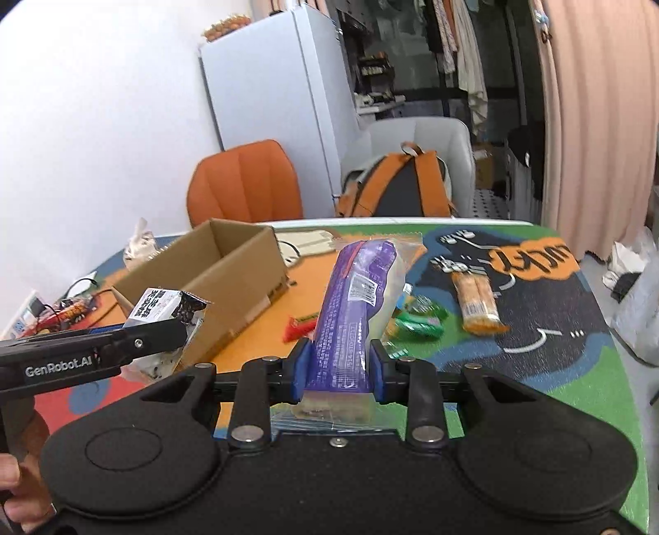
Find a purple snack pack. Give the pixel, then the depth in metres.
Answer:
[354, 309], 0.138 metres

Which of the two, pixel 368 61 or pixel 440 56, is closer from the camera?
pixel 440 56

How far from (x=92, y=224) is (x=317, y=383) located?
1.03 m

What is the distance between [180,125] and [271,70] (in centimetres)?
44.1

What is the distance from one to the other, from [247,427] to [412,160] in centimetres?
91.5

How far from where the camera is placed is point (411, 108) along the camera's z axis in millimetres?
2875

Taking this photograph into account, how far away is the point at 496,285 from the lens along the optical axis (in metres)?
0.37

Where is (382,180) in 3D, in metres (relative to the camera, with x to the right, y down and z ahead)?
(0.131, -0.270, 0.882)

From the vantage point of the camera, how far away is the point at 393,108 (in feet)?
7.76

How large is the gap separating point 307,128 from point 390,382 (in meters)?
1.23

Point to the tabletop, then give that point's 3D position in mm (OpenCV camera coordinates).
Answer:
(536, 371), at (194, 98, 246)

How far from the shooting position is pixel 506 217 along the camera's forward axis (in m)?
2.08

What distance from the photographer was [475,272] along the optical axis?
40.4 centimetres

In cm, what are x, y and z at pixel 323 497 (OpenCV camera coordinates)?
(-0.2, 3.7, 4.1)

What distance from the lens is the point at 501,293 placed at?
35.4 cm

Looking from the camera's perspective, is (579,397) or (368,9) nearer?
(579,397)

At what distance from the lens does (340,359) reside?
121mm

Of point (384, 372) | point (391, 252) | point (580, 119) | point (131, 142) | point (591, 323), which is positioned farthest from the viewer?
point (580, 119)

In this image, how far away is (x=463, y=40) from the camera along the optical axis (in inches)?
69.49
